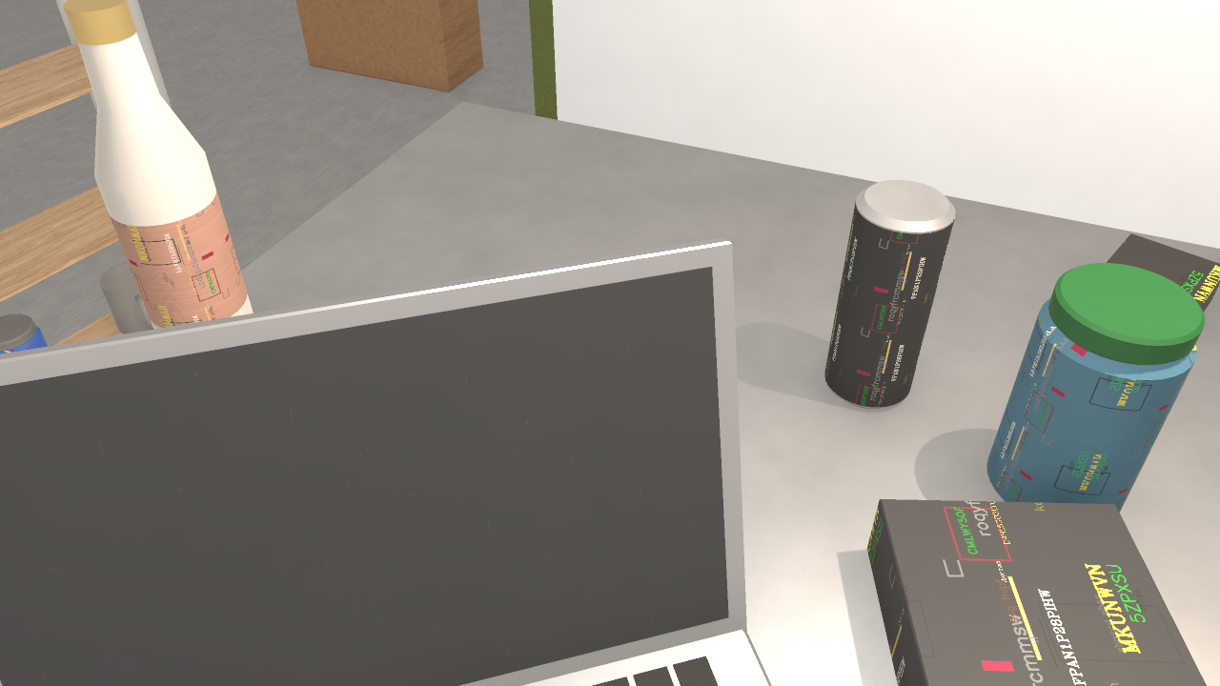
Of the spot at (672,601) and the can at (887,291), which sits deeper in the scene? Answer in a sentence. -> The can at (887,291) sits farther back.
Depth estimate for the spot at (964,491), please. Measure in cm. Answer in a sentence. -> Its depth is about 53.1 cm.
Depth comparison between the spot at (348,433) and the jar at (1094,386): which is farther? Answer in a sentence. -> The jar at (1094,386) sits farther back.
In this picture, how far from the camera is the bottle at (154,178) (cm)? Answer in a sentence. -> The camera is 52.2 cm from the bottle at (154,178).
